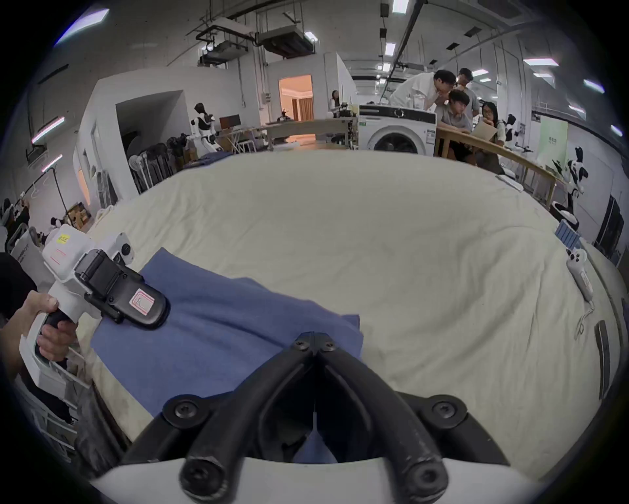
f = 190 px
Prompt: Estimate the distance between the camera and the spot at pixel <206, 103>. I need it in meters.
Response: roughly 3.42 m

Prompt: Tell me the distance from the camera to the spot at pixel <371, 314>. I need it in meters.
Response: roughly 0.16 m

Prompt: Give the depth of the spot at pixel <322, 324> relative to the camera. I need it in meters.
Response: roughly 0.17 m

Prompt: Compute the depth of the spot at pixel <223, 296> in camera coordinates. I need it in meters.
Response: roughly 0.20 m

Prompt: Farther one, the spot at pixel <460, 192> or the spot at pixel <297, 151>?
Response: the spot at pixel <297, 151>

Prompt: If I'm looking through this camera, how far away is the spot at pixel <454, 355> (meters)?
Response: roughly 0.11 m

